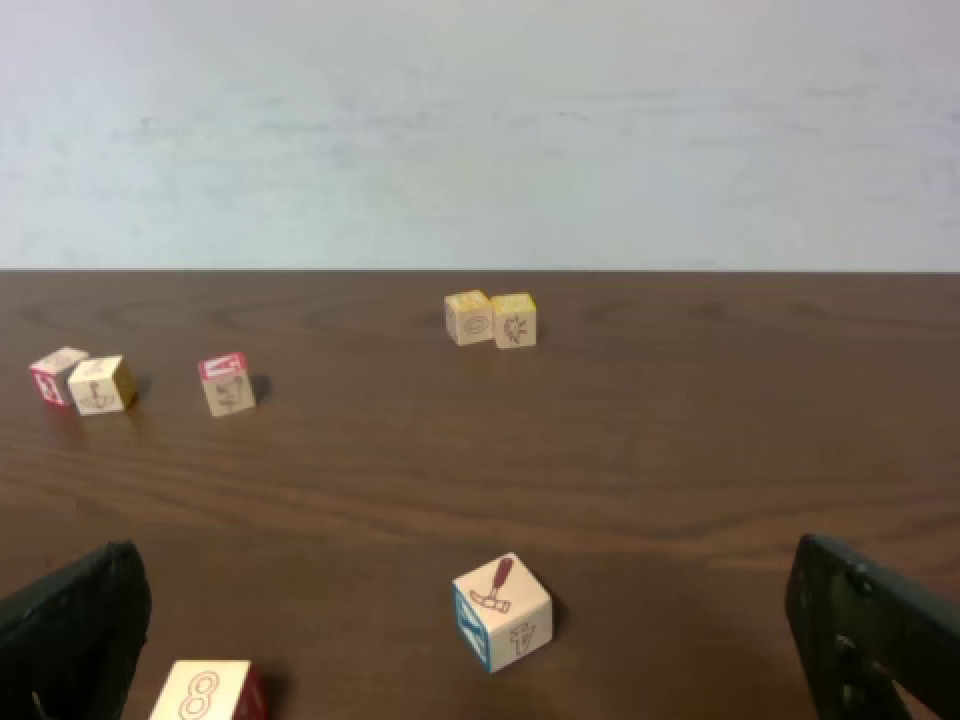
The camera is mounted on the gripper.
Distance from the claw tips to the red-faced cube at [53, 369] is estimated at 0.443 metres.
